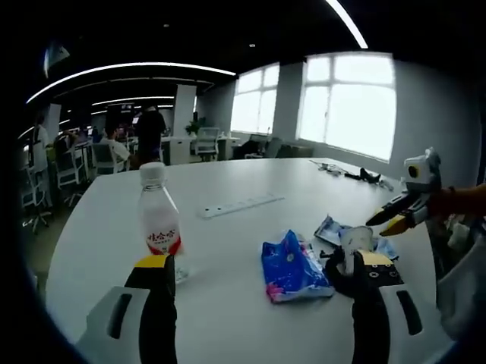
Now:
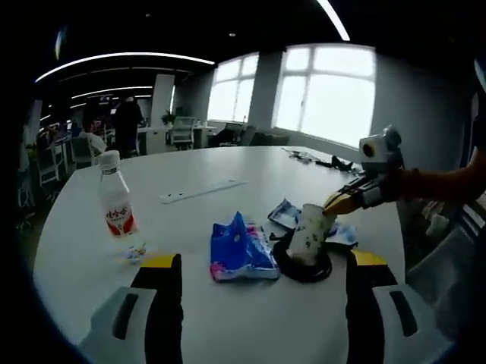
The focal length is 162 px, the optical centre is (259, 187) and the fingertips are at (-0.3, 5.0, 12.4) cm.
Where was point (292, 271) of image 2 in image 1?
[345, 287]
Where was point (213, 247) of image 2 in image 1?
[266, 267]
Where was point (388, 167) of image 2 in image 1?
[431, 188]
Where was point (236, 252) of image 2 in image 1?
[292, 272]
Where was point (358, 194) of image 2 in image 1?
[410, 214]
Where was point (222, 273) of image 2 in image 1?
[282, 295]
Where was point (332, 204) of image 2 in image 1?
[389, 225]
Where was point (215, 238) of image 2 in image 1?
[266, 257]
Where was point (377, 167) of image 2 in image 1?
[420, 188]
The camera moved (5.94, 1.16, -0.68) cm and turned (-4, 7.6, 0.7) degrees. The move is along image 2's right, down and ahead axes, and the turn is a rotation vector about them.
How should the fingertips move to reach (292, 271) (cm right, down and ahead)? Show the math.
In image 1: (345, 287)
Lens distortion: too large to triangulate
Estimated depth: about 23.5 cm
Right of the camera: about 5.5 cm
Down from the camera: about 13.7 cm
From the fingertips = (right, down, depth) - fingertips = (5.5, 13.7, 23.5) - (-0.3, 5.0, 12.4) = (5.8, 8.7, 11.1) cm
Between the fingers? no
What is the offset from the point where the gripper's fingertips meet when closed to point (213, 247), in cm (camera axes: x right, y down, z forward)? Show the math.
In image 1: (266, 267)
Lens distortion: too large to triangulate
Estimated depth: about 26.3 cm
Right of the camera: about -8.0 cm
Down from the camera: about 10.7 cm
From the fingertips = (right, down, depth) - fingertips = (-8.0, 10.7, 26.3) - (-0.3, 5.0, 12.4) = (-7.7, 5.7, 13.9) cm
Between the fingers? no
